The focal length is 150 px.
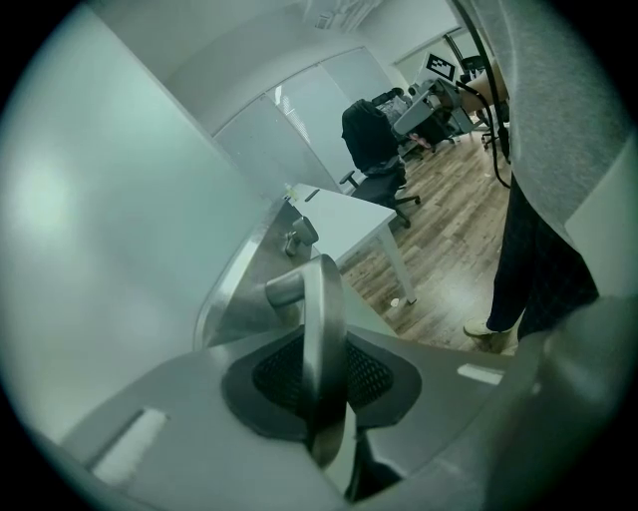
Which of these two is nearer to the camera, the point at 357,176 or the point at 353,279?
the point at 353,279

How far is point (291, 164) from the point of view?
2.249 m

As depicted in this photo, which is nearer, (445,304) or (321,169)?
(445,304)

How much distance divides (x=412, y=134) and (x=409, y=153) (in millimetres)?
2612

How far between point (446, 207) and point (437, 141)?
1.321 meters

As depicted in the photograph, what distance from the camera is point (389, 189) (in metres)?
1.117

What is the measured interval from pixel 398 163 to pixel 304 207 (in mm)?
904

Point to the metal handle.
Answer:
(324,319)

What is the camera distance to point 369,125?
3.376 feet

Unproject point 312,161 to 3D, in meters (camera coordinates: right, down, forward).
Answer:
(-0.090, -1.531, 2.304)

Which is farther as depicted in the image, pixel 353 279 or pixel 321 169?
pixel 321 169

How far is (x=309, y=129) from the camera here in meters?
2.062

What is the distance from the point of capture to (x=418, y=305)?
84.7cm

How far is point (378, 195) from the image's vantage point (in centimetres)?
114.6

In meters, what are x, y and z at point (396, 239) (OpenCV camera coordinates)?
(0.738, -0.120, 1.313)

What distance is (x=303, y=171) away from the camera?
2346 mm

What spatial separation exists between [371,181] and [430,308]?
1243 mm

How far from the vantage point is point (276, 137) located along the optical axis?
6.574ft
